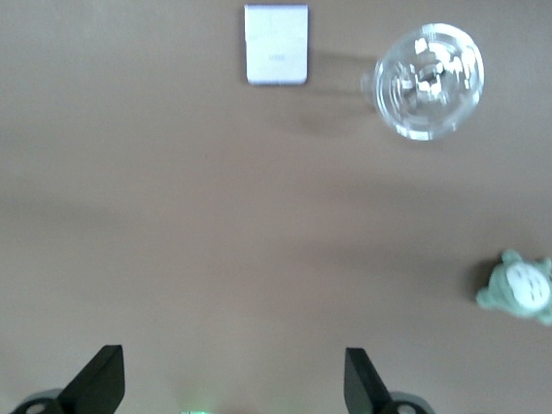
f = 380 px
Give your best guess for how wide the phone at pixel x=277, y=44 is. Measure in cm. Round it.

To fit around the phone at pixel x=277, y=44, the fingers should spread 8 cm.

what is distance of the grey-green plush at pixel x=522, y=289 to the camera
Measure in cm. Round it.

The range from the camera to the grey-green plush at pixel x=522, y=289 is 51 cm.

